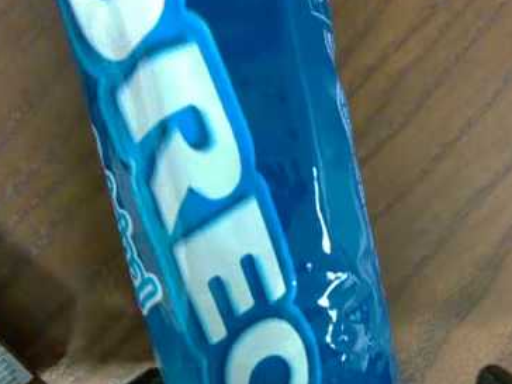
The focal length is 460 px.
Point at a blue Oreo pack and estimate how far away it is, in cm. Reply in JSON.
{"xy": [217, 103], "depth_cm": 6.4}
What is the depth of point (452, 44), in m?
0.105
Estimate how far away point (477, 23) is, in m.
0.105
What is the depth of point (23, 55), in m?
0.093
